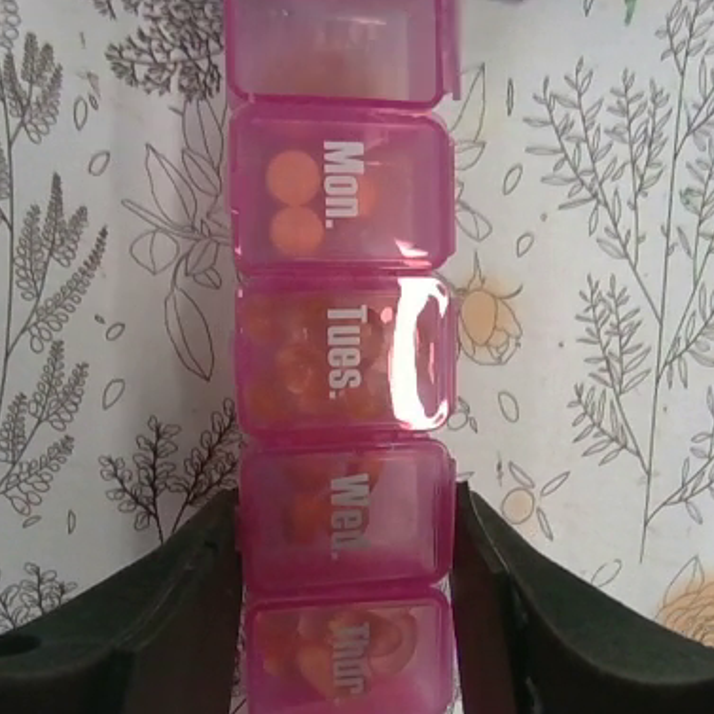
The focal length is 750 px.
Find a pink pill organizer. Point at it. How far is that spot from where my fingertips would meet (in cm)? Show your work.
Where the fingertips would meet: pixel (349, 507), depth: about 14.9 cm
Pink pill organizer: pixel (338, 71), depth: about 12.5 cm
Forward = object depth - fingertip depth = 12.5 - 14.9 = -2.4 cm
Right of the fingertips: about -0.2 cm
Down from the fingertips: about -7.6 cm
Straight-line distance = sqrt(forward^2 + right^2 + down^2) = sqrt((-2.4)^2 + (-0.2)^2 + (-7.6)^2) = 8.0 cm
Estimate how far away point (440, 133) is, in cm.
12.6
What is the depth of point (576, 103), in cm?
17.9
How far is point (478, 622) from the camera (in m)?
0.11
